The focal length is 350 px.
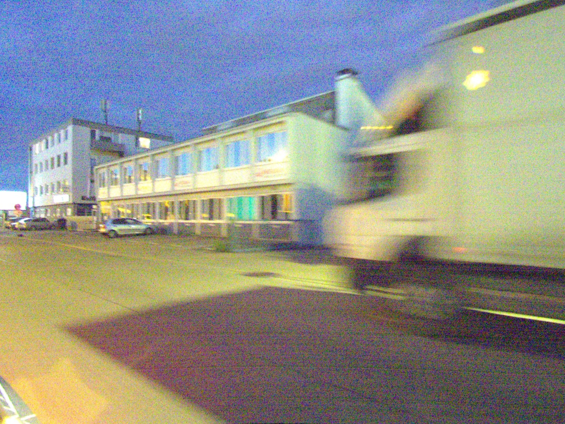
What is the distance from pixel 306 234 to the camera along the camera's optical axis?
1930cm

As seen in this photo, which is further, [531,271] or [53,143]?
[53,143]

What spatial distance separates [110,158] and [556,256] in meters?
49.6

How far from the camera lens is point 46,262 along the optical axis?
46.9 feet

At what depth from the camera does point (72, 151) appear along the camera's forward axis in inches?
1666

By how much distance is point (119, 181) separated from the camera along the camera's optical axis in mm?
32899

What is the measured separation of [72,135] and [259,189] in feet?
110

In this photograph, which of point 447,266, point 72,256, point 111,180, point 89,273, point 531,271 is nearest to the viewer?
point 531,271

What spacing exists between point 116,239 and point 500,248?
26.7 m

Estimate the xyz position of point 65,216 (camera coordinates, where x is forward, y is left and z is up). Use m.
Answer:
(44.37, 27.55, -0.51)

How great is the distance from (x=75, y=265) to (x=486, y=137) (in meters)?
13.7

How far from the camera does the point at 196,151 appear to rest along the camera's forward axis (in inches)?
978

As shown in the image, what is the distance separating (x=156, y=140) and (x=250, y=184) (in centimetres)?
3478

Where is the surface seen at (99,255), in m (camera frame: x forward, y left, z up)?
(18.09, 9.45, -2.21)

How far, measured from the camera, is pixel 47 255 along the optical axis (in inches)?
695

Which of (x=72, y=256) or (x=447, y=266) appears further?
(x=72, y=256)

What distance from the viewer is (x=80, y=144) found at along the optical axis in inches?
1694

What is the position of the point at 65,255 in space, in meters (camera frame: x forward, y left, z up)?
(17.70, 10.99, -2.16)

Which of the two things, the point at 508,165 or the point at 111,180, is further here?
the point at 111,180

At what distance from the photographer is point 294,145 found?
1898 cm

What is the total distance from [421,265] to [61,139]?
51.2m

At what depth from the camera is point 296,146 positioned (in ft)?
62.1

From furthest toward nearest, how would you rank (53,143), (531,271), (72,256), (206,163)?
(53,143), (206,163), (72,256), (531,271)
